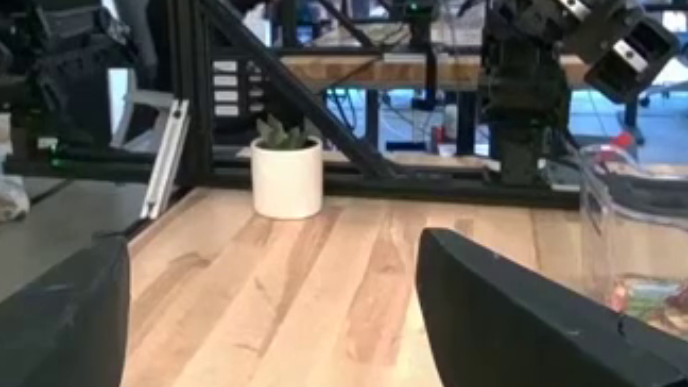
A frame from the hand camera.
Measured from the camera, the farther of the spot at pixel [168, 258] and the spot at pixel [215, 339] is the spot at pixel [168, 258].
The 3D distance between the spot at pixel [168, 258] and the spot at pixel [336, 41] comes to 1.53m.
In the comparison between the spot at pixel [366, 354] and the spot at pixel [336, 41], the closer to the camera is the spot at pixel [366, 354].
